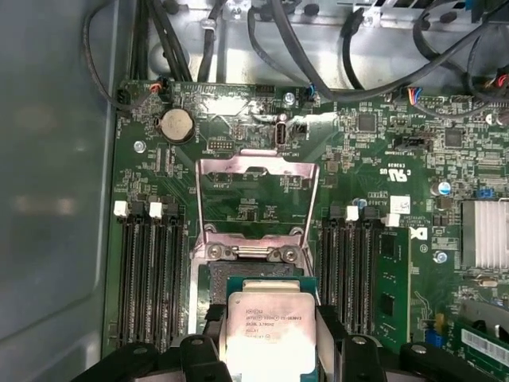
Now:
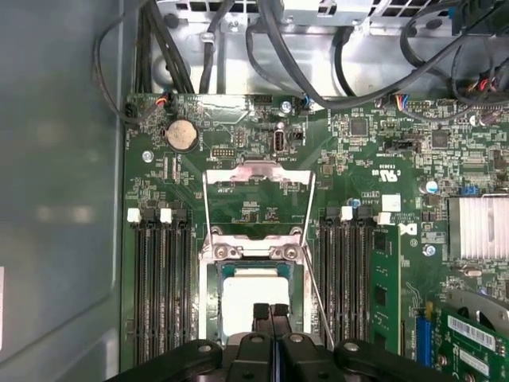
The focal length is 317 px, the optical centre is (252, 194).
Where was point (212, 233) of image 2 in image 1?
[206, 231]
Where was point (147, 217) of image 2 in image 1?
[135, 211]
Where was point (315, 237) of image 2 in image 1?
[317, 239]
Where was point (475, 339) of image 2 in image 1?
[494, 357]
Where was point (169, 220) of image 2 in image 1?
[158, 215]
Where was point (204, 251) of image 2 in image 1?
[196, 250]
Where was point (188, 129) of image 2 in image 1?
[184, 118]
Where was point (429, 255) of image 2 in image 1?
[439, 263]
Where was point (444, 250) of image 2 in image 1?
[456, 257]
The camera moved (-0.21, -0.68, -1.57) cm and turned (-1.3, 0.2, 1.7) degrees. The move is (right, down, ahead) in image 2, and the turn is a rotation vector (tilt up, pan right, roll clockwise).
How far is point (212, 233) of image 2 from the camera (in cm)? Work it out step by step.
In image 1: (206, 231)
Lens distortion: small
Without the rotation = (206, 231) rotated by (1.3, -0.2, -1.7) degrees = (206, 225)
Shift in y = 225 − 233 = -8 px, too small to triangulate
Depth ≈ 21.1 cm
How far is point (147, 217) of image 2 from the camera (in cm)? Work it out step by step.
In image 1: (135, 211)
Lens distortion: small
Without the rotation = (135, 211) rotated by (1.3, -0.2, -1.7) degrees = (134, 207)
Shift in x = 134 − 147 = -13 px
Pixels from centre = 134 − 252 = -118 px
Depth = (focal length × move right − pixels from centre × move ahead) / shift = (317 × (-0.21) − (-118) × (-1.57)) / (-13) = (-66.57 − 185.26) / (-13) = -251.83 / (-13) = 19.4 cm
